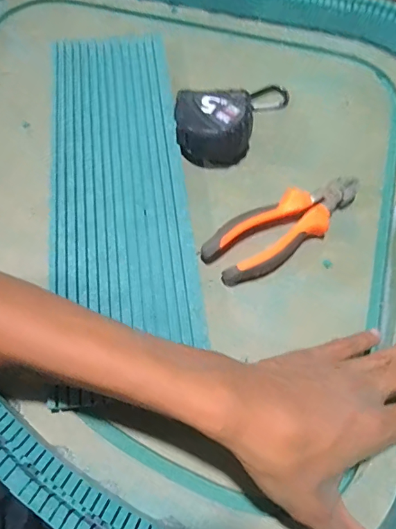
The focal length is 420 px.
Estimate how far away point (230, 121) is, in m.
0.389
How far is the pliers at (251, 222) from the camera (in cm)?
36.4
